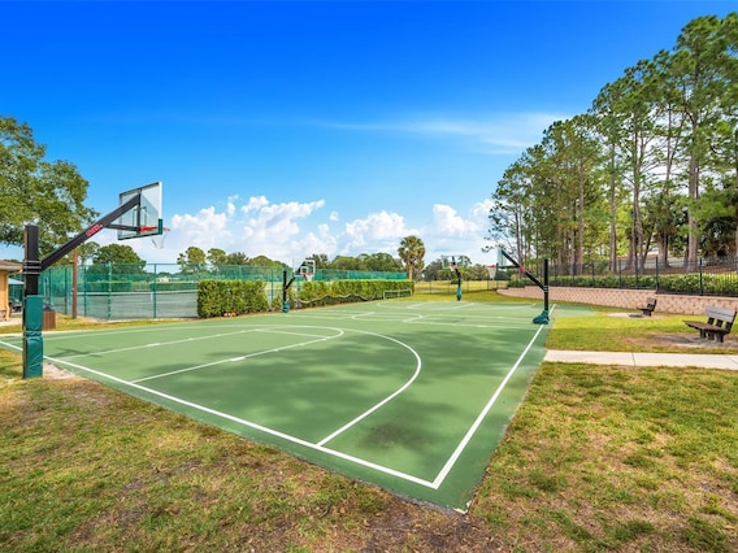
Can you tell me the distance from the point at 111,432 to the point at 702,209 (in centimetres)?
3158

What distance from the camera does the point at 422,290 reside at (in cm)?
5537

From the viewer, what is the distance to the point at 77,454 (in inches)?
169

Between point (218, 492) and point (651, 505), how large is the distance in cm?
384

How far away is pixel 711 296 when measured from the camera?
1799 centimetres

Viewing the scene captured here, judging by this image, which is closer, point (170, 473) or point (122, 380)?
point (170, 473)

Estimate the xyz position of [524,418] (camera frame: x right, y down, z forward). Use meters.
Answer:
(2.14, 1.96, 5.24)

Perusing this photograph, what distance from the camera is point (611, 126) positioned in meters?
28.8

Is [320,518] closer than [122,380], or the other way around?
[320,518]

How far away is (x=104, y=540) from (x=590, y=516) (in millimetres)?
3869

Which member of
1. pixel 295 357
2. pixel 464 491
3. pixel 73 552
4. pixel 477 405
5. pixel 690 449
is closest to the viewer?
pixel 73 552

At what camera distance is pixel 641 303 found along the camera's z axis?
22.5m

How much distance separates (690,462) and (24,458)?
717 centimetres

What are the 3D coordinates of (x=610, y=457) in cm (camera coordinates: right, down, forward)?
(262, 197, 413)

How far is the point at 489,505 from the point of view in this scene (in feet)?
10.9

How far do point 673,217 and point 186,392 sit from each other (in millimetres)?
49406

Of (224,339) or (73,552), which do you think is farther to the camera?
(224,339)

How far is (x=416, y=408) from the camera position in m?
5.69

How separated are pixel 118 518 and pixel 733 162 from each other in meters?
33.4

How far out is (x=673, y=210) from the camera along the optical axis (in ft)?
130

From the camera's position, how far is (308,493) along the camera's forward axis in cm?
352

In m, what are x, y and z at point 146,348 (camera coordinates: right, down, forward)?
(-6.33, 2.05, 10.77)

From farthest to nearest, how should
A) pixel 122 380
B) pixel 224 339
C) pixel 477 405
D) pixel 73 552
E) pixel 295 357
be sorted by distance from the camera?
pixel 224 339
pixel 295 357
pixel 122 380
pixel 477 405
pixel 73 552
